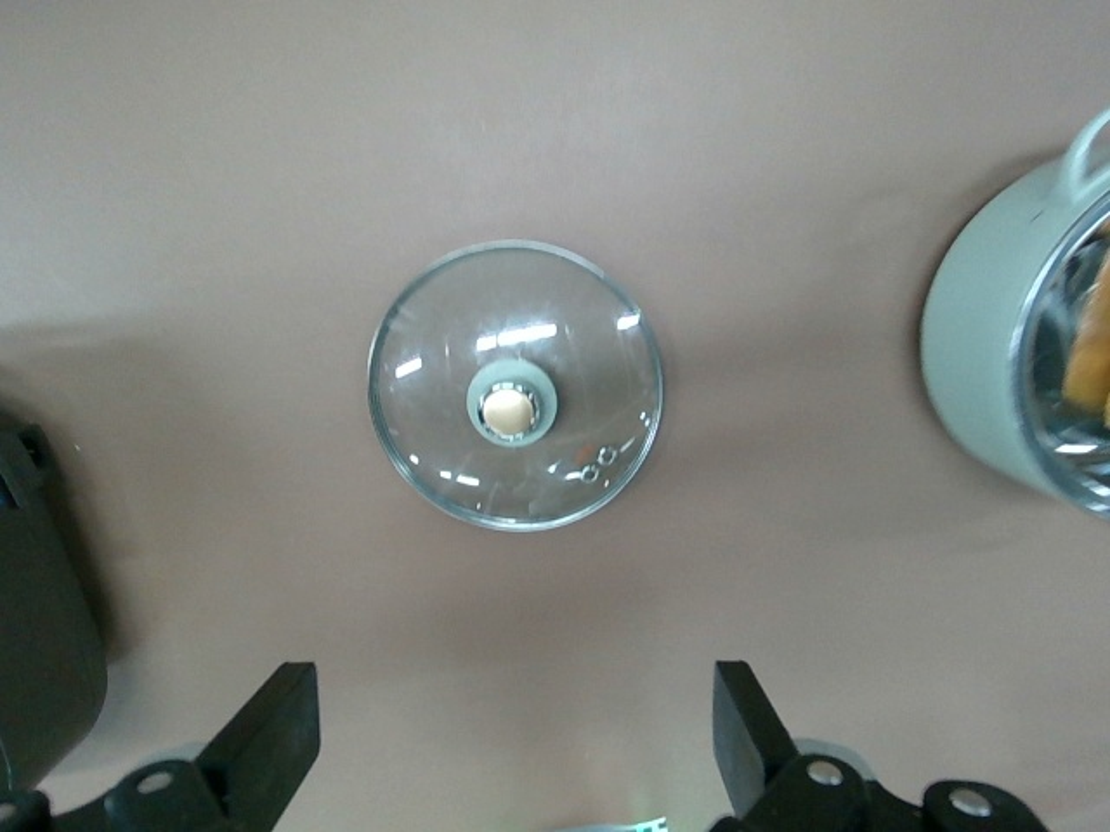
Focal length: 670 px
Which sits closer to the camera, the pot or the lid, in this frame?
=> Looks like the pot.
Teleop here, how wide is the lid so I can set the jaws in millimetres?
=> Maybe 238 mm.
